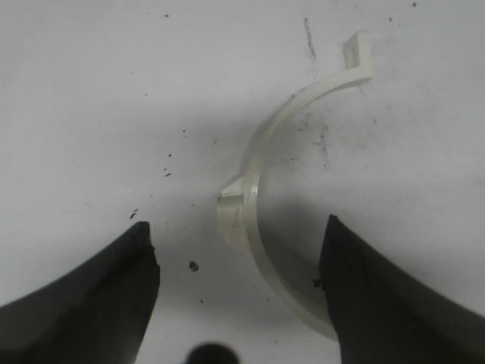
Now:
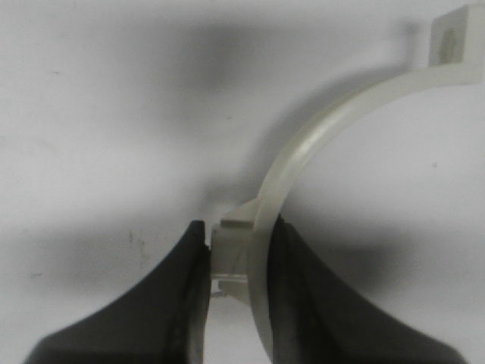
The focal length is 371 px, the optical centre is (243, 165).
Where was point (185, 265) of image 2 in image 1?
on the gripper
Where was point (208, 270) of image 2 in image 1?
on the gripper
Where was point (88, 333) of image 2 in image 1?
on the gripper
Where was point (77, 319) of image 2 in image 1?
out of view
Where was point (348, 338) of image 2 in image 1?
on the gripper
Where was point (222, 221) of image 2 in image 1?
moved
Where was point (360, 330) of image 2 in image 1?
on the gripper
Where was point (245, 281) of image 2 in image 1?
moved
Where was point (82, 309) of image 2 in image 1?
out of view
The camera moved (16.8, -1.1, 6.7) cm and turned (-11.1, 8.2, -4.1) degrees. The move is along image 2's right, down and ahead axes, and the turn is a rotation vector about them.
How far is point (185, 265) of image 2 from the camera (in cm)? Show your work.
In image 1: it moves with the camera, so can't triangulate
Depth ~ 9.2 cm
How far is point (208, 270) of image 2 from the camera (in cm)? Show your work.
In image 1: it moves with the camera, so can't triangulate
Depth ~ 11.7 cm
